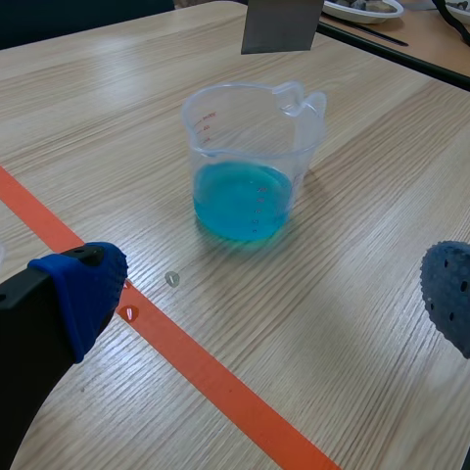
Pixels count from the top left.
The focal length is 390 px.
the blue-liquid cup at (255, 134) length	0.11m
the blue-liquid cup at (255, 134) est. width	0.08m
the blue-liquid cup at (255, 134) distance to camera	0.31m
